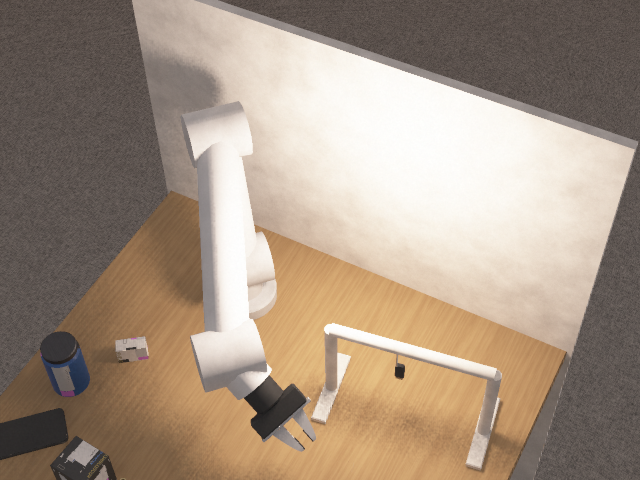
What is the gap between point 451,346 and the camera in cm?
216.5

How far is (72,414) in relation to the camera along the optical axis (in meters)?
2.076

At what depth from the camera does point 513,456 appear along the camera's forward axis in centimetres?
200.5

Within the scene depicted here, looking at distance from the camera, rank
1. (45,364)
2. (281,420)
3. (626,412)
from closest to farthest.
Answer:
(281,420), (45,364), (626,412)

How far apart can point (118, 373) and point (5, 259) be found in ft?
4.221

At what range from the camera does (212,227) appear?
191.1 centimetres

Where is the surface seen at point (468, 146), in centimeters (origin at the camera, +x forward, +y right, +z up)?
(187.0, 26.3, 16.6)

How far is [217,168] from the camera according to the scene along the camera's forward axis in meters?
1.947

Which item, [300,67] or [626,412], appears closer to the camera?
[300,67]

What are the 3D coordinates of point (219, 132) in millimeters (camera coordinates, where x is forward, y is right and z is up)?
(1963, -187, 200)

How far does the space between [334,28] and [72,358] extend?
2.245 meters

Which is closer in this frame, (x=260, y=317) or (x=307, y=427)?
(x=307, y=427)

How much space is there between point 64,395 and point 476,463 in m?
0.814

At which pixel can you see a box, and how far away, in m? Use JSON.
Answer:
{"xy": [131, 349], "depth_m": 2.119}

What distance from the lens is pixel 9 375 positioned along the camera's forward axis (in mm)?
3003

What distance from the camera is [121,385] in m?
2.117

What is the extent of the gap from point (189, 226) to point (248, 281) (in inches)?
12.21

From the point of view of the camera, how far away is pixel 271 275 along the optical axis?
7.027ft
